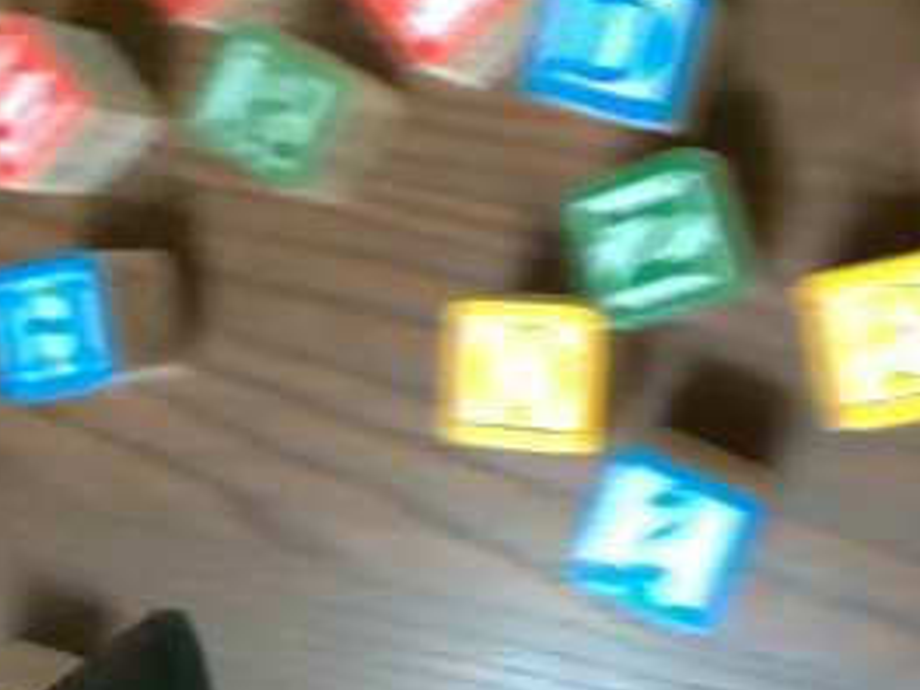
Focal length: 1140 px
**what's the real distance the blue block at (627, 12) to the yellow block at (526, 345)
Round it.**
7 cm

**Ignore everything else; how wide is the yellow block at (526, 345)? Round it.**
3 cm

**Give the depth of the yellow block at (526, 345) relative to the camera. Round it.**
23 cm

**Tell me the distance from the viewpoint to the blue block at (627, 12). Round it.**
22 cm

